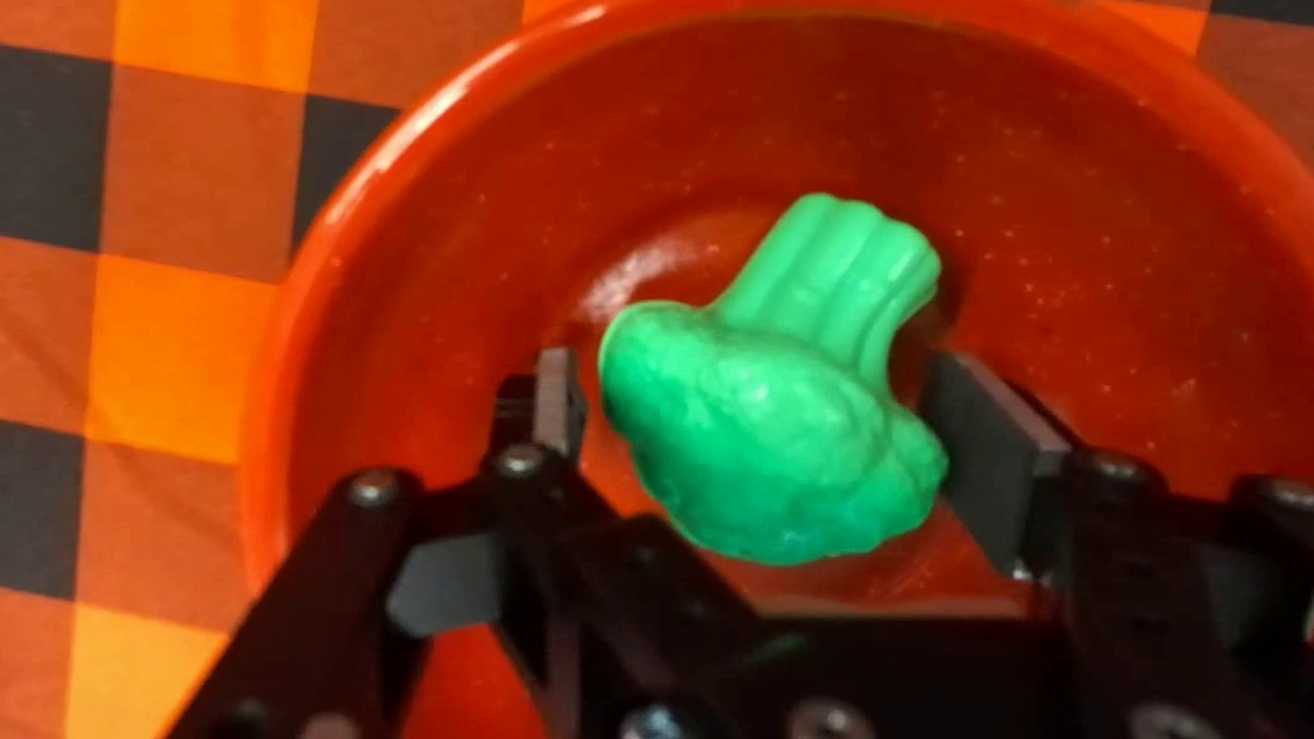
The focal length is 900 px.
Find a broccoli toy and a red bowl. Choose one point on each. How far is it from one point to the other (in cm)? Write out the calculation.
Broccoli toy: at (778, 395), depth ≈ 12.8 cm
Red bowl: at (385, 156), depth ≈ 12.4 cm
Difference in the image plane ≈ 6.4 cm
Depth difference = 12.8 - 12.4 = 0.4 cm
Straight-line distance = sqrt(difference in the image plane^2 + depth difference^2) = sqrt(6.4^2 + 0.4^2) = 6.4 cm
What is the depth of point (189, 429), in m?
0.195
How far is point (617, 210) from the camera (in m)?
0.164
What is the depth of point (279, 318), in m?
0.129
